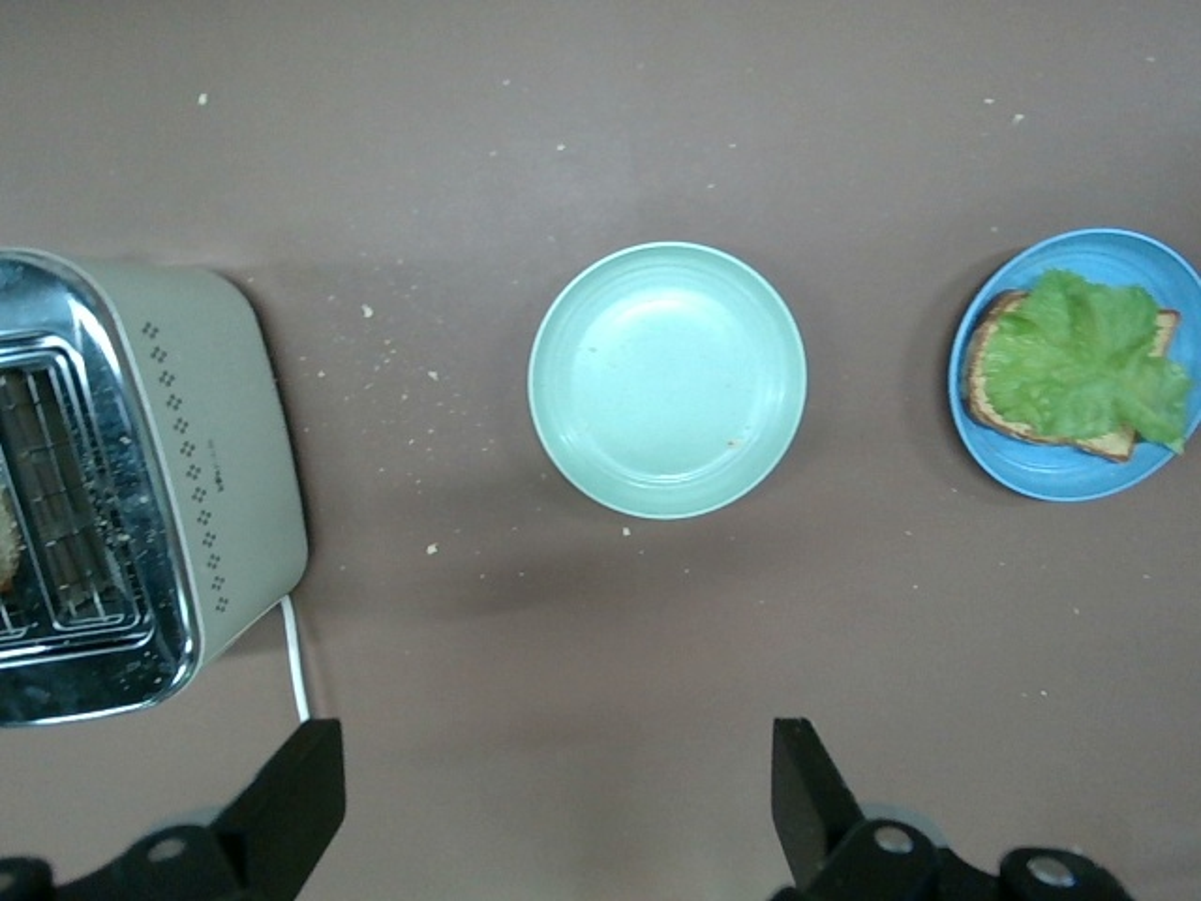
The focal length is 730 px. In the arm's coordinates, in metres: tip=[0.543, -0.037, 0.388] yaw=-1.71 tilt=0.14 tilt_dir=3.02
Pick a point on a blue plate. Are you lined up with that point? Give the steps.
Blue plate: at (668, 355)
Going straight down, the gripper lands at: (591, 425)
Gap right in the picture ≈ 0.059 m
Gap up in the picture ≈ 0.051 m
Picture right, in the arm's axes = (cos(yaw), sin(yaw)) = (cos(-1.71), sin(-1.71)) = (-0.139, -0.990)
Picture up, in the arm's axes = (-sin(yaw), cos(yaw)) = (0.990, -0.139)
Move = gap right * picture right + gap up * picture up = 0.059 * (-0.139, -0.990) + 0.051 * (0.990, -0.139) = (0.042, -0.065) m
Goal = tip + move = (0.543, -0.037) + (0.042, -0.065) = (0.585, -0.102) m
Distance to move = sqrt(0.042^2 + (-0.065)^2) = 0.077 m
Lined up (within 0.02 m)? 0.077 >= 0.02, so no
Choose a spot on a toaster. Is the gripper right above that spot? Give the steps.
Toaster: at (152, 517)
Going straight down, the gripper lands at: (591, 425)
Gap right in the picture ≈ -0.222 m
Gap up in the picture ≈ -0.010 m
Picture right, in the arm's axes = (cos(yaw), sin(yaw)) = (cos(-1.71), sin(-1.71)) = (-0.139, -0.990)
Picture up, in the arm's axes = (-sin(yaw), cos(yaw)) = (0.990, -0.139)
Move = gap right * picture right + gap up * picture up = -0.222 * (-0.139, -0.990) + (-0.010) * (0.990, -0.139) = (0.021, 0.221) m
Goal = tip + move = (0.543, -0.037) + (0.021, 0.221) = (0.564, 0.184) m
Distance to move = sqrt(0.021^2 + 0.221^2) = 0.222 m
Lined up (within 0.02 m)? 0.222 >= 0.02, so no
